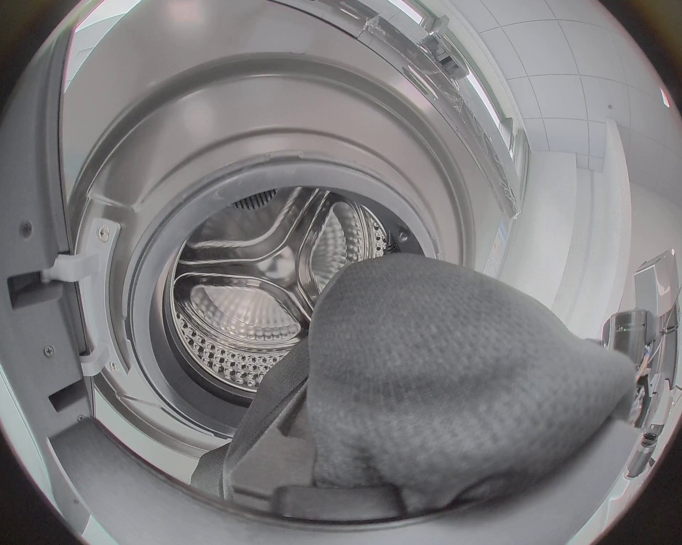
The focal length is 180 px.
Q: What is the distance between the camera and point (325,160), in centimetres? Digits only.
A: 11.1
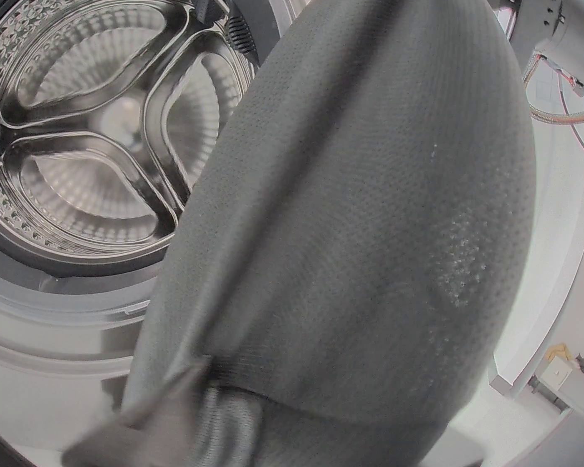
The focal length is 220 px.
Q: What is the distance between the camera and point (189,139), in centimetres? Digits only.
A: 37.7
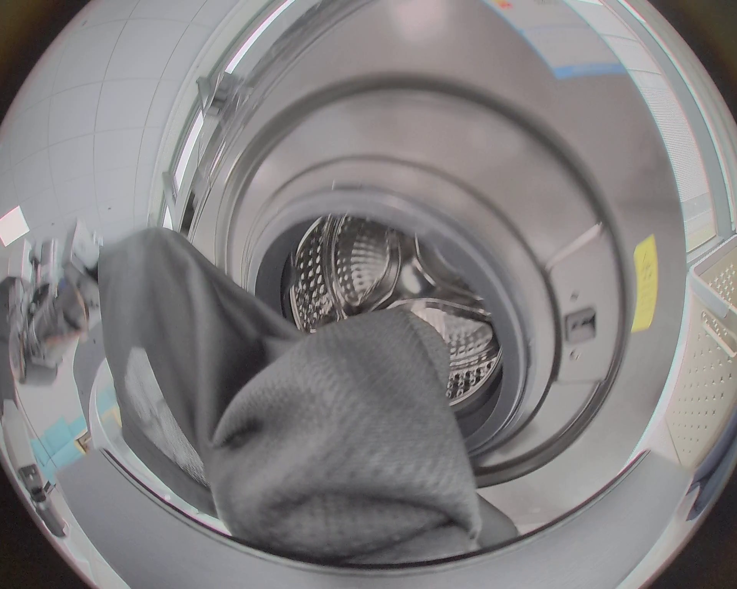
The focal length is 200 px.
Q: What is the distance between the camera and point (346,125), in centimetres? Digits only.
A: 11.2
